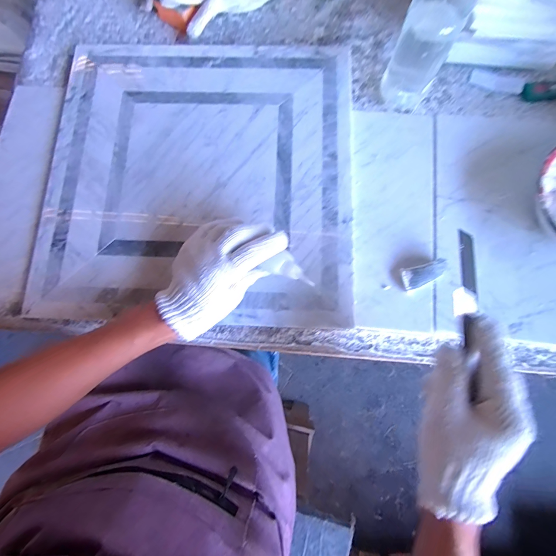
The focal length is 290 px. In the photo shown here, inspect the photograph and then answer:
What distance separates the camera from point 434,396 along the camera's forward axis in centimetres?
24.2

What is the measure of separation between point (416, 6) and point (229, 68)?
9.56 inches

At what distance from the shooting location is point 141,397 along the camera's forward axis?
428 mm

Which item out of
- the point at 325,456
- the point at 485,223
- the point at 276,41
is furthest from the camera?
the point at 325,456

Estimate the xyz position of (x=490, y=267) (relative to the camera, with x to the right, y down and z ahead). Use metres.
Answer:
(0.267, -0.013, 0.367)

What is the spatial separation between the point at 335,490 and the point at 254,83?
120.8cm

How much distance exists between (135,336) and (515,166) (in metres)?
0.52

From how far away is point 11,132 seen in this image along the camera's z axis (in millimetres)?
428

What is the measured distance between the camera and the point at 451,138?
403 mm

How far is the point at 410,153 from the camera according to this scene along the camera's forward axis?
39.9cm

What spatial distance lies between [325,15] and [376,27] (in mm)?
82

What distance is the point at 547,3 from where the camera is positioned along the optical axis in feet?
1.09

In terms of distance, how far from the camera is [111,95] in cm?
40.8

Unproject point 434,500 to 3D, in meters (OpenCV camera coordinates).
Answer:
(0.120, 0.171, 0.224)

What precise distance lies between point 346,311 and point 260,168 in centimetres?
21.4

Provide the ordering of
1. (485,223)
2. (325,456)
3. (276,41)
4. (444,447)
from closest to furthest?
1. (444,447)
2. (485,223)
3. (276,41)
4. (325,456)

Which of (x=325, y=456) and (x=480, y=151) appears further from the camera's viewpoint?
(x=325, y=456)

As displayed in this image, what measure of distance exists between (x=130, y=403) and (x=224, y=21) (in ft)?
1.98

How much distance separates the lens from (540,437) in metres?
1.11

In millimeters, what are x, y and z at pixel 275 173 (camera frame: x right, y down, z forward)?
(-4, -137, 382)

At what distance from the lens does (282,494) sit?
391mm

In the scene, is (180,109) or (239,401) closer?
(180,109)

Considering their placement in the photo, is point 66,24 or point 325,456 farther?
point 325,456
